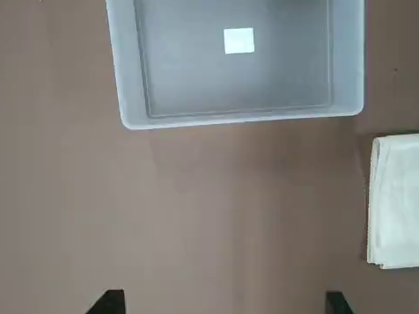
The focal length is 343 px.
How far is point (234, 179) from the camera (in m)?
0.57
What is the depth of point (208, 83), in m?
0.54
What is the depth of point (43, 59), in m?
0.52
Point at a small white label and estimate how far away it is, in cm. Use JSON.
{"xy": [239, 40], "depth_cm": 52.9}
